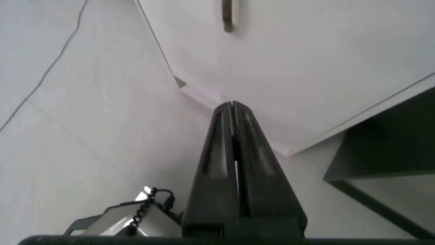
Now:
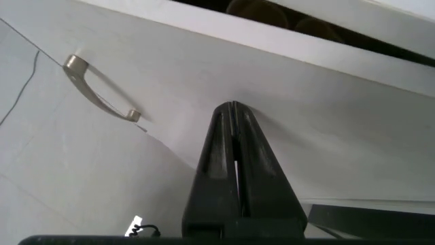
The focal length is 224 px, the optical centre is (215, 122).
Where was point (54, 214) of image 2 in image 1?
[92, 154]
